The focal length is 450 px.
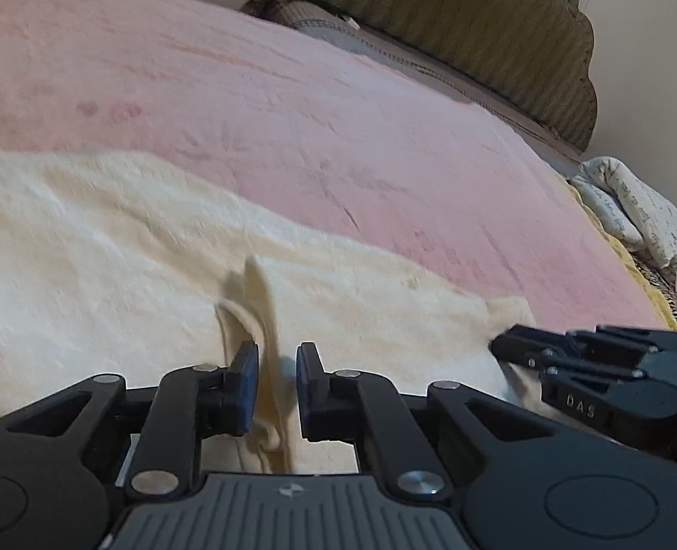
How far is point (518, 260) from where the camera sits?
390mm

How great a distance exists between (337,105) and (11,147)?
1.021 ft

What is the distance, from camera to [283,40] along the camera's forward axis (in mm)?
514

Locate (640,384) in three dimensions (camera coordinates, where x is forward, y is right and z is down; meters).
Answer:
(0.201, 0.164, 0.061)

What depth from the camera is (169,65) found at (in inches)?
12.98

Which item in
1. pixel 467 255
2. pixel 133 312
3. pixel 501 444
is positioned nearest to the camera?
pixel 501 444

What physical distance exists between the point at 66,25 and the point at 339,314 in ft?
1.084

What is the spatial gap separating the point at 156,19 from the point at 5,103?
0.234 meters

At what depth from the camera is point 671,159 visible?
167.9 cm

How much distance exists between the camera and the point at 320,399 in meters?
0.102

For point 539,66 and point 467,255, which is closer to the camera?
point 467,255

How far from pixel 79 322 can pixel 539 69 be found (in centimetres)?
200.7

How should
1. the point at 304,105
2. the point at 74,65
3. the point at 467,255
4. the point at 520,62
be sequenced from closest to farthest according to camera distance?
the point at 74,65 → the point at 467,255 → the point at 304,105 → the point at 520,62

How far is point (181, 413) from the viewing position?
0.081m

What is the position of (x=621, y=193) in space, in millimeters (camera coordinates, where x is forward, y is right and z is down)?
(936, 693, -183)

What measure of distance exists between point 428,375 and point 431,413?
0.114m

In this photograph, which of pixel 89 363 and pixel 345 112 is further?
pixel 345 112

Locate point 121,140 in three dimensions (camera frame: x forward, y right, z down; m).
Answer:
(0.239, -0.128, -0.079)

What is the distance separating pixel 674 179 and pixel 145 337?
229.6 centimetres

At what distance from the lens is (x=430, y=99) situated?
0.650m

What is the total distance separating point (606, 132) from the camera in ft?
6.645

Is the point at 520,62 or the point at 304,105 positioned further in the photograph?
the point at 520,62

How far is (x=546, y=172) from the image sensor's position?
0.763m
